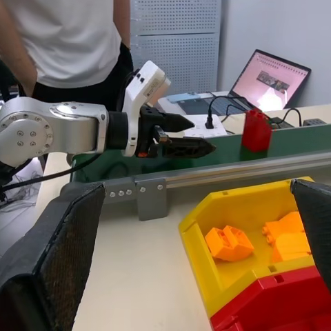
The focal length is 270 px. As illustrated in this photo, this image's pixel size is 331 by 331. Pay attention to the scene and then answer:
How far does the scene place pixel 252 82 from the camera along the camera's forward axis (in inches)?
44.24

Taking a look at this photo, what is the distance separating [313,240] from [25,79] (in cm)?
89.4

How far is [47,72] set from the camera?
0.805 m

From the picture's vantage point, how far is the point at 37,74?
0.809 metres

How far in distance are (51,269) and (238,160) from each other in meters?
0.354

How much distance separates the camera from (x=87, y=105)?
0.315m

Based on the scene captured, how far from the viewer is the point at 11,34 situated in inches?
28.60

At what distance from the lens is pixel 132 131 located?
317 mm

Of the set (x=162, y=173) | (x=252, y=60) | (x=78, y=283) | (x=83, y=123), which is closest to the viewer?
(x=78, y=283)

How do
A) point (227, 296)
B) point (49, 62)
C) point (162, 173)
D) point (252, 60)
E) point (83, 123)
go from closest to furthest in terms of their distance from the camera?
1. point (227, 296)
2. point (83, 123)
3. point (162, 173)
4. point (49, 62)
5. point (252, 60)

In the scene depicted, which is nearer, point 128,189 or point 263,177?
point 128,189

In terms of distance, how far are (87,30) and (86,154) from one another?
54.3 cm

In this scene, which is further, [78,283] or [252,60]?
[252,60]

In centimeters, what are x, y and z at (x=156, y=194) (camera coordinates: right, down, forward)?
(-1.2, 3.8, 36.2)

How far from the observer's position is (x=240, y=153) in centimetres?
40.0

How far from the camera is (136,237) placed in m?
0.363

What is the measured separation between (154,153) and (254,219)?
154mm

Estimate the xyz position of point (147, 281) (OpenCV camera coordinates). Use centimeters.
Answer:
(-2.0, 13.5, 31.3)

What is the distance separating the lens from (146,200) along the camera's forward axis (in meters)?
0.363

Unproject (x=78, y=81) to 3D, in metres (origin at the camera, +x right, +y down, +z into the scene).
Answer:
(-0.266, -0.260, 0.835)

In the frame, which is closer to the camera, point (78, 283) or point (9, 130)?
point (78, 283)

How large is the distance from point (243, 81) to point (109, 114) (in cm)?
100.2

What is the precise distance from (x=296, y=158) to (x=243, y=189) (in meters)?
0.127
